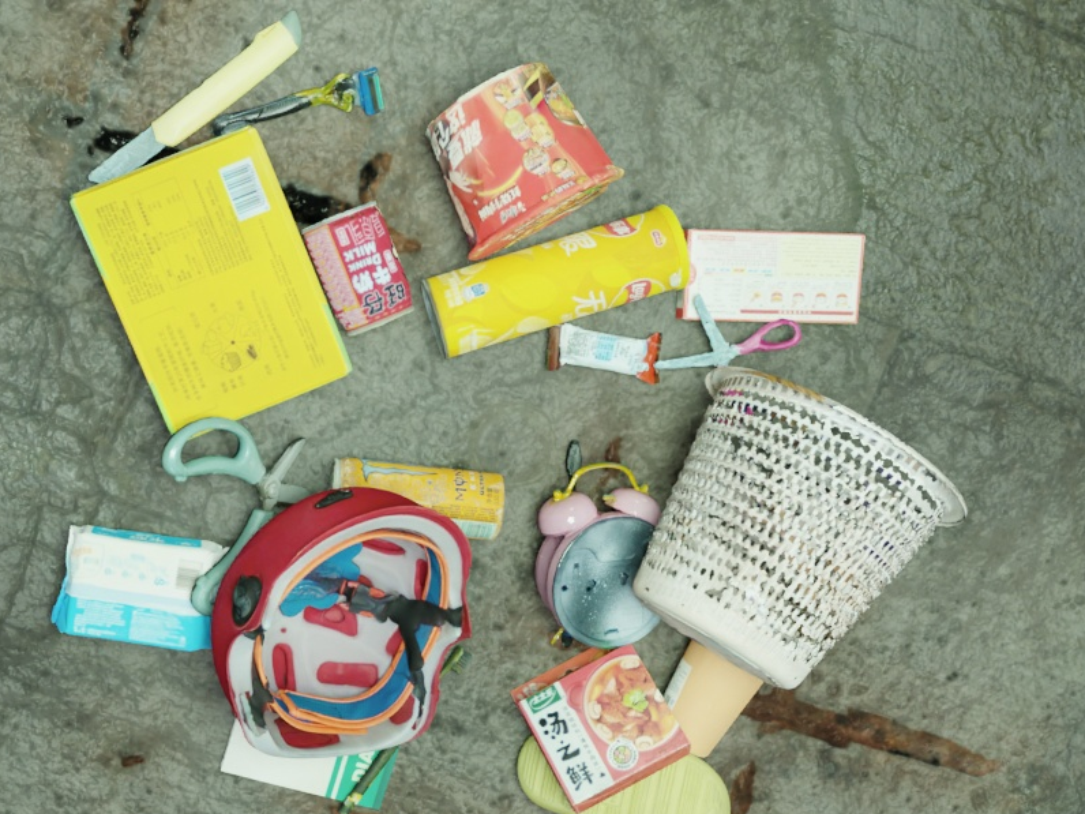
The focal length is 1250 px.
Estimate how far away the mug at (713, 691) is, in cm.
111.2
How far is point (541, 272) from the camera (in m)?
1.000
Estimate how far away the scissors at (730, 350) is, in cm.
107.4
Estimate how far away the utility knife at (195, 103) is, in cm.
100.7
